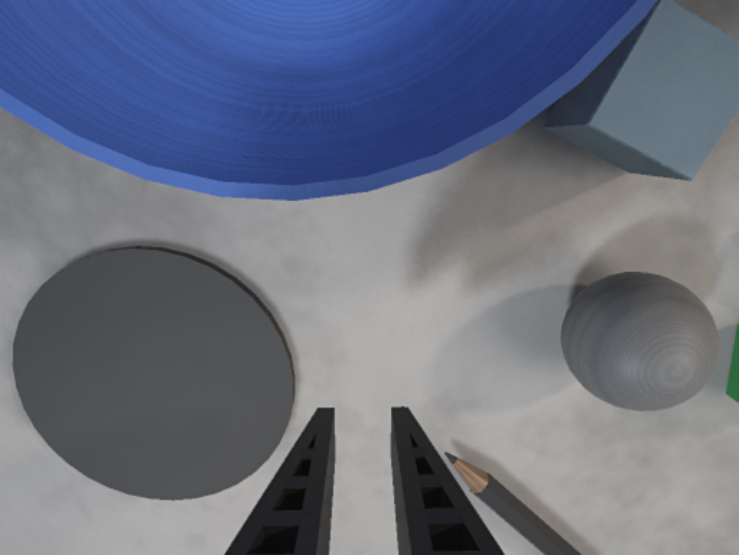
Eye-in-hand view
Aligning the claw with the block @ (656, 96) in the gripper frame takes 6.7 centimeters to the right and 7.4 centimeters up.
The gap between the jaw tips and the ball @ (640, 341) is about 7.2 centimeters.
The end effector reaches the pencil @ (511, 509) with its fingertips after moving 5.2 centimeters to the right, 5.9 centimeters down and 3.9 centimeters forward.
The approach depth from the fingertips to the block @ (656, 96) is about 1.9 centimeters.
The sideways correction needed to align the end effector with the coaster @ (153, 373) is 6.9 centimeters to the left.
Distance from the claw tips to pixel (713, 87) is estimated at 11.2 centimeters.
